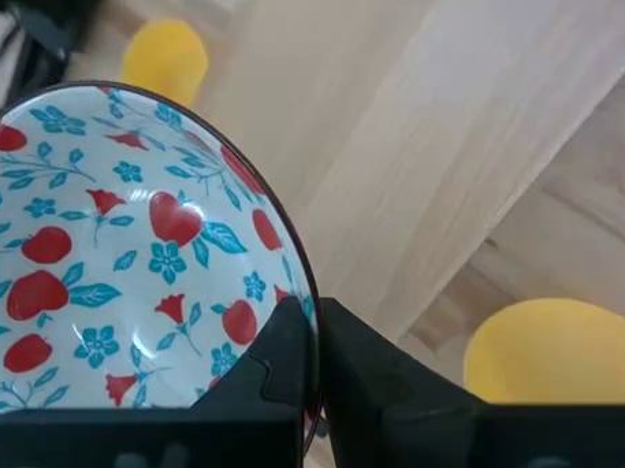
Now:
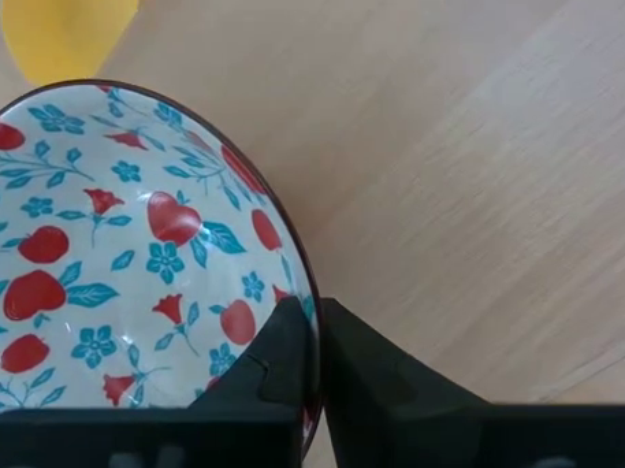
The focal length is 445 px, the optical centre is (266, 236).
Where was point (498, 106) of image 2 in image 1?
[420, 55]
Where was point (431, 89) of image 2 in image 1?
[382, 56]
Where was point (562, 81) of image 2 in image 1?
[452, 32]
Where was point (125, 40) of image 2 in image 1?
[207, 77]
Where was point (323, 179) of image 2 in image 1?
[332, 125]
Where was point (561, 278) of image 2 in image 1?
[481, 145]
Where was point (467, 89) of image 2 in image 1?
[401, 51]
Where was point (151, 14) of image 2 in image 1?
[220, 58]
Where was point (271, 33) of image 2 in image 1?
[289, 50]
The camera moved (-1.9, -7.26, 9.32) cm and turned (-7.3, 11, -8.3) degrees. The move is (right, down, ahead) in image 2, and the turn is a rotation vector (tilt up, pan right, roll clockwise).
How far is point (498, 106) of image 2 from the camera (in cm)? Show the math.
Match in image 1: (420, 55)
Lens distortion: small
Corrected for the turn = (420, 55) rotated by (7.3, -11, 8.3) degrees = (364, 16)
Parallax in x = 364 - 498 = -134 px
Pixels from centre = 364 - 266 = 98 px
Depth = (focal length · move right - pixels from centre · move ahead) / parallax = (445 · (-1.9) - 98 · 9.32) / (-134) = (-845.5 - 913.36) / (-134) = -1758.86 / (-134) = 13.1 cm
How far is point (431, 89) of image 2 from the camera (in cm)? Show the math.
Match in image 1: (382, 56)
Lens distortion: small
Corrected for the turn = (382, 56) rotated by (7.3, -11, 8.3) degrees = (328, 8)
Parallax in x = 328 - 431 = -103 px
Pixels from centre = 328 - 266 = 62 px
Depth = (focal length · move right - pixels from centre · move ahead) / parallax = (445 · (-1.9) - 62 · 9.32) / (-103) = (-845.5 - 577.84) / (-103) = -1423.34 / (-103) = 13.8 cm
